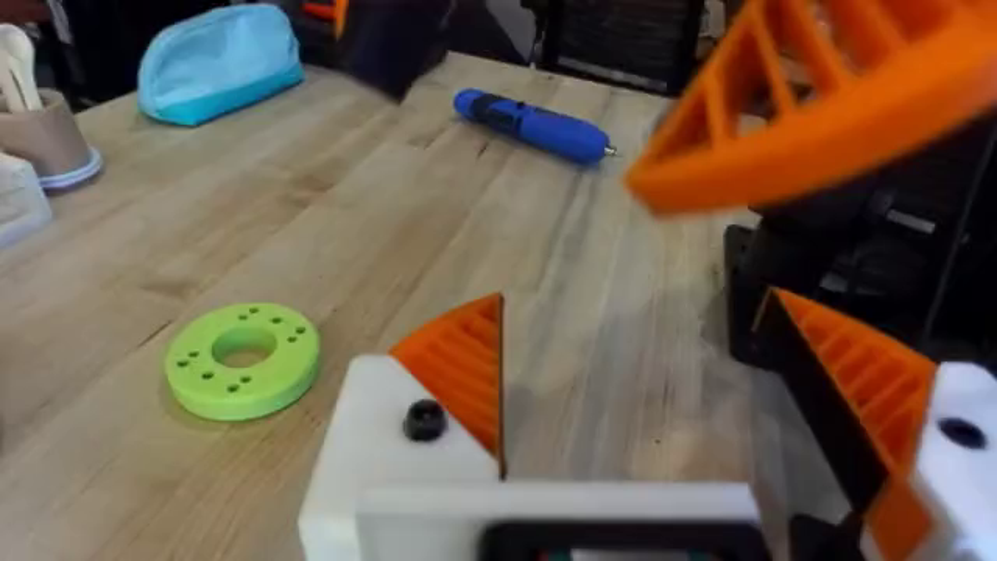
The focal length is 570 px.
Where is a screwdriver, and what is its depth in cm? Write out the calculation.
Pixel: (528, 127)
Opposite edges: (454, 95), (616, 155)
Apparent size = √((616 − 454)² + (155 − 95)²) = 173 px
Actual size ≈ 21.5 cm
Depth = focal length × actual size ÷ apparent size = 570 × 21.5 ÷ 173 = 70.8 cm
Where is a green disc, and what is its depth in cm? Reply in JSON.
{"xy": [242, 359], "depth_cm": 36.2}
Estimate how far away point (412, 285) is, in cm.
44.9
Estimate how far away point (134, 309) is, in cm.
39.2
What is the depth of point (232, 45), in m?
0.655
